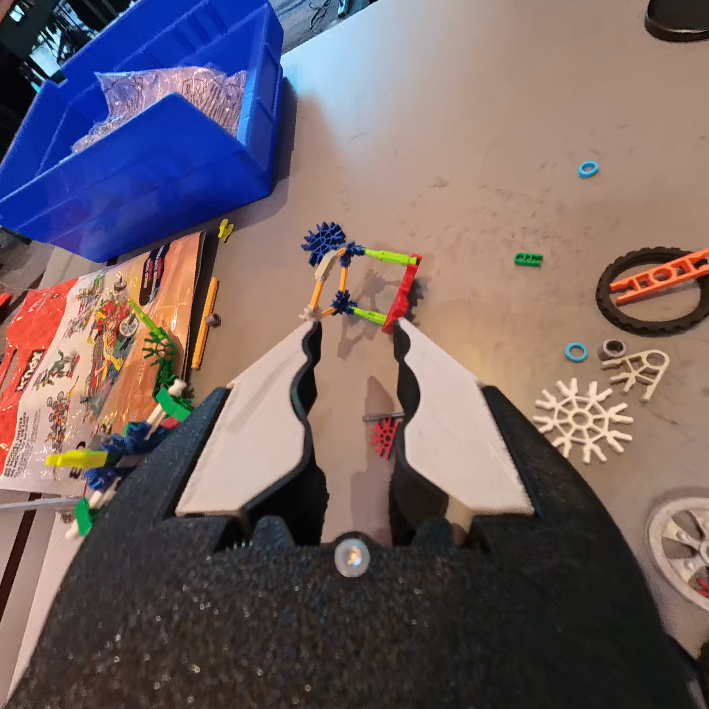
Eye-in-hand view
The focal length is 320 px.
> What is the distance between the camera and point column 190, row 476, in metres? Leave out the unit.
0.069
> What is the distance between the camera and point column 421, row 73, in metres? Leave out the unit.
0.271
> What is the distance between the camera and point column 362, row 102, in metres? Leave out the unit.
0.292
> What is the distance between the camera and point column 265, row 438, in metres? Leave out the unit.
0.077
> What is the distance between the camera and point column 37, row 27, in metres? Leave out the unit.
1.465
> What is the distance between the camera and point column 397, row 128, in metres? Leave out the unit.
0.262
> Give an estimate of the distance between point column 37, row 27 and point column 397, row 128. (Unit: metres) Leave out the unit.
2.306
